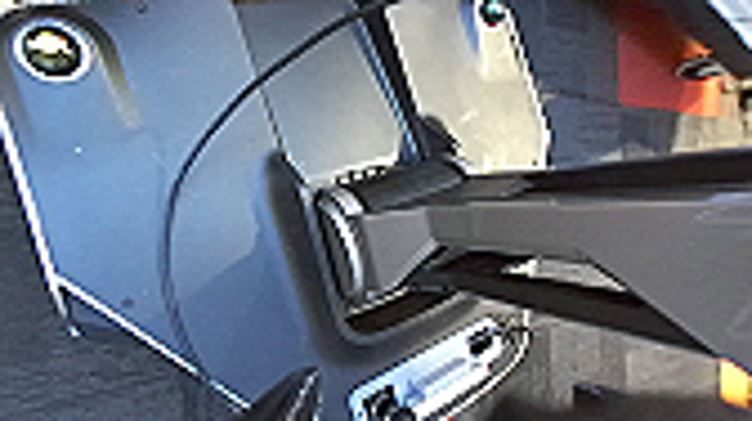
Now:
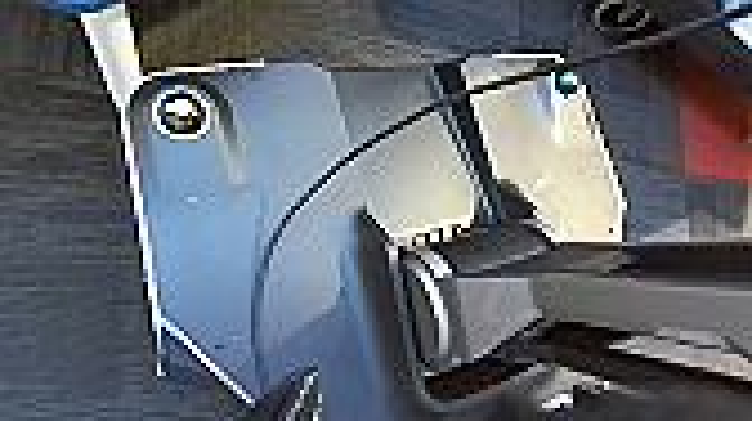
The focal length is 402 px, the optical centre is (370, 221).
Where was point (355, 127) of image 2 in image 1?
[261, 63]
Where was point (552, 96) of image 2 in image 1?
[476, 24]
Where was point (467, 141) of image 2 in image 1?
[391, 78]
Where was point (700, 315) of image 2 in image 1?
[562, 233]
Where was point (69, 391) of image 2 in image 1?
out of view
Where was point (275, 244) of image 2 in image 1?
[177, 193]
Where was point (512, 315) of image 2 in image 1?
[415, 246]
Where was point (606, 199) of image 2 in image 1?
[532, 131]
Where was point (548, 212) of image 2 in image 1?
[468, 145]
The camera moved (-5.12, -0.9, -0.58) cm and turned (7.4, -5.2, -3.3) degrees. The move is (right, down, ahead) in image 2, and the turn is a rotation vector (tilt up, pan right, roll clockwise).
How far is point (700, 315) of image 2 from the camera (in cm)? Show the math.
In image 1: (562, 233)
Lens distortion: small
Without the rotation = (562, 233) rotated by (-7.4, 5.2, 3.3) degrees = (610, 300)
Disparity in x = 610 − 700 = -90 px
Pixels from centre = 610 − 370 = 240 px
Depth = (focal length × move right − pixels from centre × move ahead) / disparity = (402 × (-5.12) − 240 × (-0.58)) / (-90) = (-2058.24 − (-139.2)) / (-90) = -1919.04 / (-90) = 21.3 cm
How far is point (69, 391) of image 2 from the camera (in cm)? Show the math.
In image 1: out of view, so can't triangulate
Depth by eye ≈ 55.8 cm
